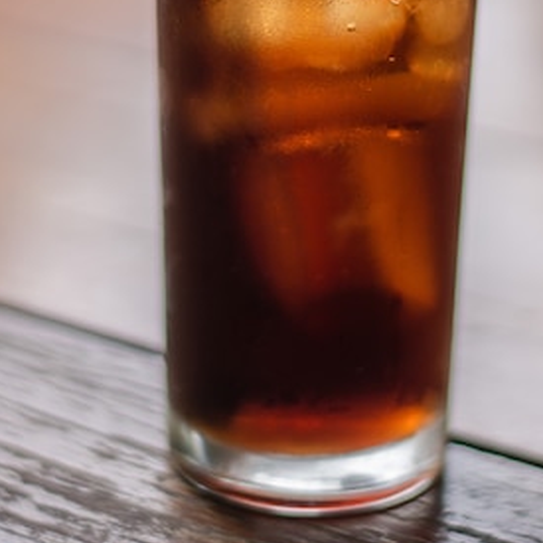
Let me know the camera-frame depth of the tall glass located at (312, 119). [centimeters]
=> Roughly 46.8 cm.
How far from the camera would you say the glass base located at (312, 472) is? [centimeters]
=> Roughly 47.4 cm.
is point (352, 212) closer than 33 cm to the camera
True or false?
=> False.
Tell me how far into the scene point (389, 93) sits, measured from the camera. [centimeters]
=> Roughly 47.1 cm.
